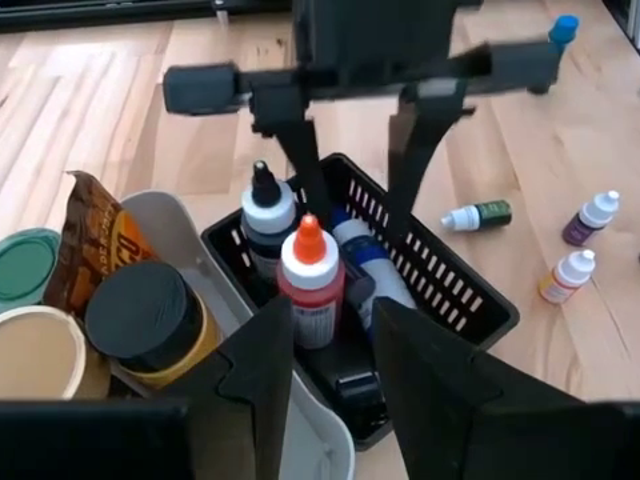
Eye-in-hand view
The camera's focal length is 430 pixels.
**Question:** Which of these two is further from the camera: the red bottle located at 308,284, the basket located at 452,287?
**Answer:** the basket

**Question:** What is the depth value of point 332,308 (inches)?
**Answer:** roughly 9 in

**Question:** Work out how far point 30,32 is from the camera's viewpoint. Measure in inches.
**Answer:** roughly 20 in

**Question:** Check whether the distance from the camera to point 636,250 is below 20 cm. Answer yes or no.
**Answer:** no

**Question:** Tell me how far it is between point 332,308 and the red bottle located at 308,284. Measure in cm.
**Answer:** roughly 3 cm

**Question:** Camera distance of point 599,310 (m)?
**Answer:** roughly 0.29 m

